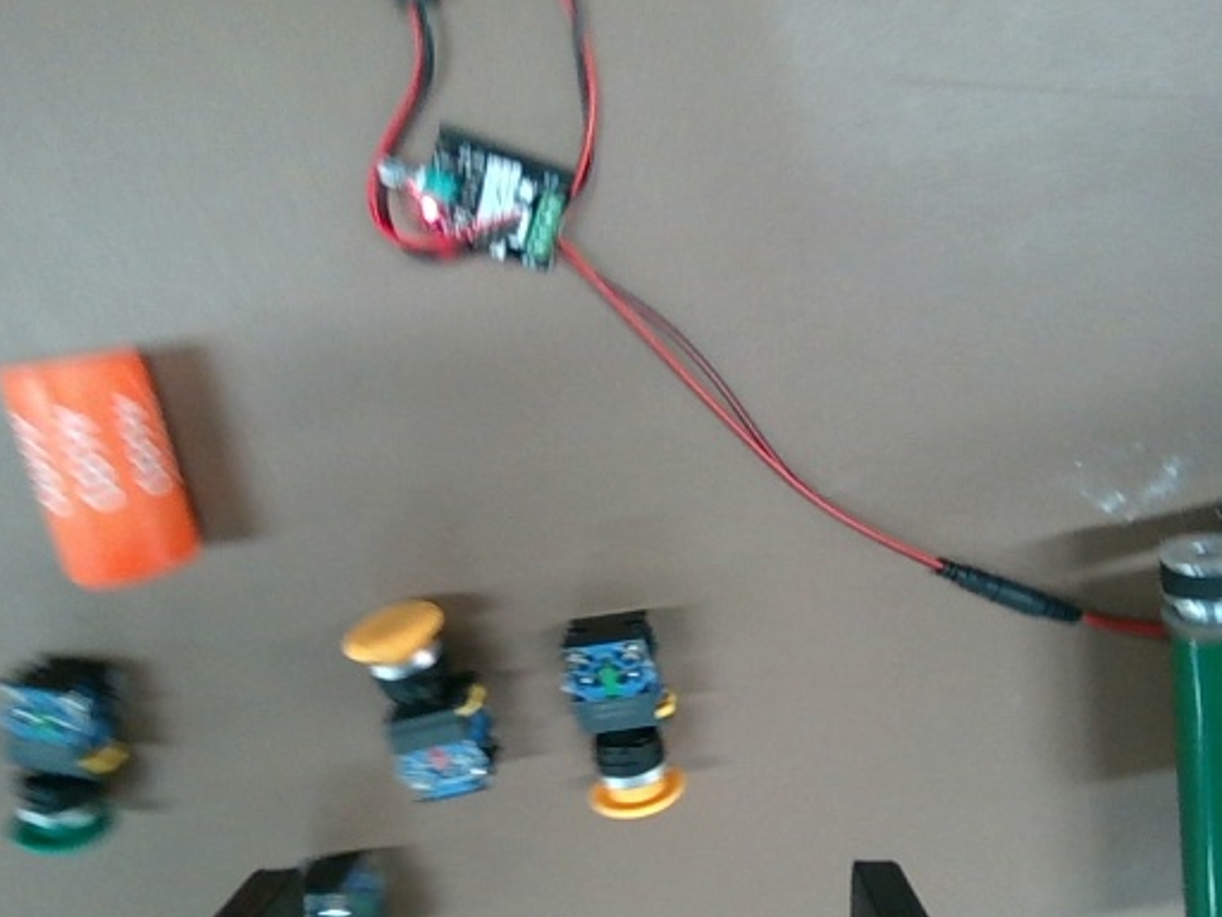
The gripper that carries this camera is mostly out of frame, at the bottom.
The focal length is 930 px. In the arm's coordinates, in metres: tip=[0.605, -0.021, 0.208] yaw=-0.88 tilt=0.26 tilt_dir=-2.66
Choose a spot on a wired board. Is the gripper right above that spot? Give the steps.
Wired board: pixel (488, 189)
Where the gripper would land: (645, 510)
Gap right in the picture: about -0.051 m
Gap up in the picture: about 0.119 m
Picture right, in the arm's axes = (cos(yaw), sin(yaw)) = (cos(-0.88), sin(-0.88)) = (0.637, -0.771)
Picture up, in the arm's axes = (-sin(yaw), cos(yaw)) = (0.771, 0.637)
Move = gap right * picture right + gap up * picture up = -0.051 * (0.637, -0.771) + 0.119 * (0.771, 0.637) = (0.059, 0.115) m
Goal = tip + move = (0.605, -0.021) + (0.059, 0.115) = (0.664, 0.094) m
Distance to move = sqrt(0.059^2 + 0.115^2) = 0.129 m
Lined up (within 0.02 m)? 0.129 >= 0.02, so no
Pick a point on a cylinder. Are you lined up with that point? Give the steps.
Cylinder: pixel (101, 466)
Where the gripper would land: (645, 510)
Gap right in the picture: about -0.191 m
Gap up in the picture: about 0.029 m
Picture right, in the arm's axes = (cos(yaw), sin(yaw)) = (cos(-0.88), sin(-0.88)) = (0.637, -0.771)
Picture up, in the arm's axes = (-sin(yaw), cos(yaw)) = (0.771, 0.637)
Move = gap right * picture right + gap up * picture up = -0.191 * (0.637, -0.771) + 0.029 * (0.771, 0.637) = (-0.099, 0.166) m
Goal = tip + move = (0.605, -0.021) + (-0.099, 0.166) = (0.506, 0.145) m
Distance to move = sqrt((-0.099)^2 + 0.166^2) = 0.193 m
Lined up (within 0.02 m)? 0.193 >= 0.02, so no
